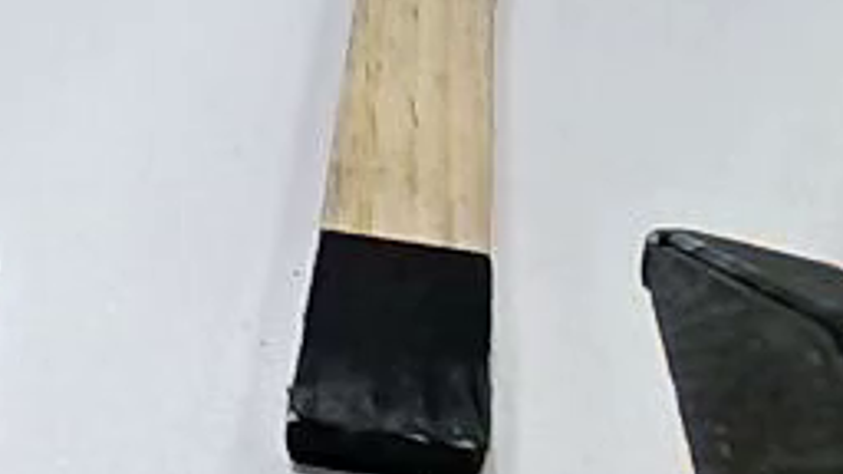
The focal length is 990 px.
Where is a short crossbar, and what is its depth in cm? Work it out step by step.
Location: (413, 176)
Edges: (331, 162), (491, 180)
Span in the image = √((491 - 331)² + (180 - 162)²) = 161 px
True span ≈ 2.6 cm
Depth = focal length × true span / span in the image = 990 × 2.6 / 161 = 16.0 cm
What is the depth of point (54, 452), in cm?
13.8
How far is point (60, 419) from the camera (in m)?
0.141
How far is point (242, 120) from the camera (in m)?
0.182
